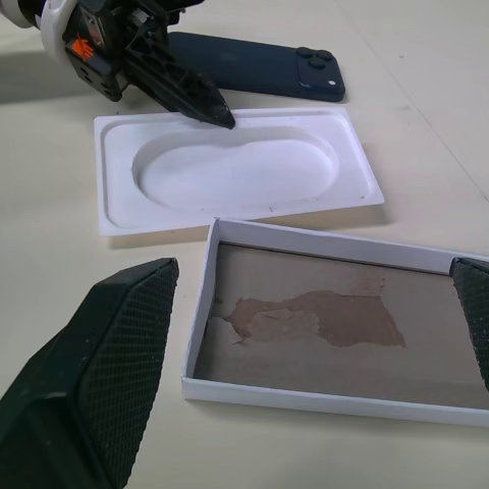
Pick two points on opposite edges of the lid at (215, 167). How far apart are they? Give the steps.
True size ~ 18.2 cm
Endpoints: (98, 177), (365, 156)
Size in pixels = sqrt((365 - 98)**2 + (177 - 156)**2) = 268 px
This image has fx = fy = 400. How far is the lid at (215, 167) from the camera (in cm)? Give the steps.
Distance from the camera = focal length * true size / size in pixels = 400 * 18.2 / 268 = 27.2 cm
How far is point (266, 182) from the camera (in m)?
0.274
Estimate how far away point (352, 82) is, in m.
0.375
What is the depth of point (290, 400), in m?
0.176
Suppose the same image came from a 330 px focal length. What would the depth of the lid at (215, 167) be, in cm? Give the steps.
Distance from the camera = focal length * true size / size in pixels = 330 * 18.2 / 268 = 22.4 cm
